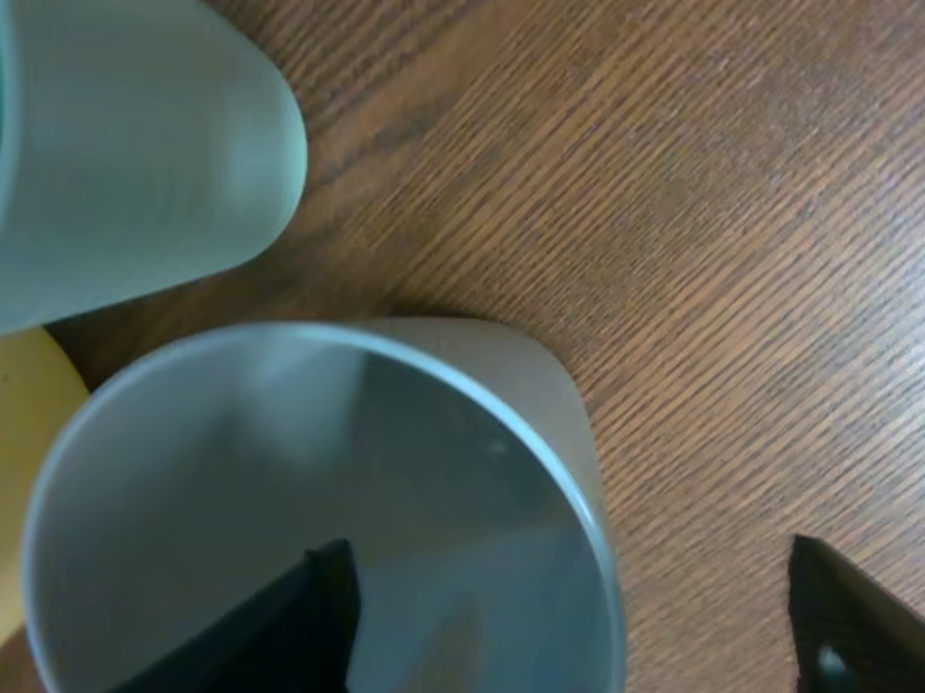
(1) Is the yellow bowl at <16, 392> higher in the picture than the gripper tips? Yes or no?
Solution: Yes.
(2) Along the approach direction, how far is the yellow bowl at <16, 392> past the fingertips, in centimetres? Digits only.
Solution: 4.8
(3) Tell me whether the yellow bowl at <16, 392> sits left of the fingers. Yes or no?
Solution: Yes.
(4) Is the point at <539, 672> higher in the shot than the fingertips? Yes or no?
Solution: No.
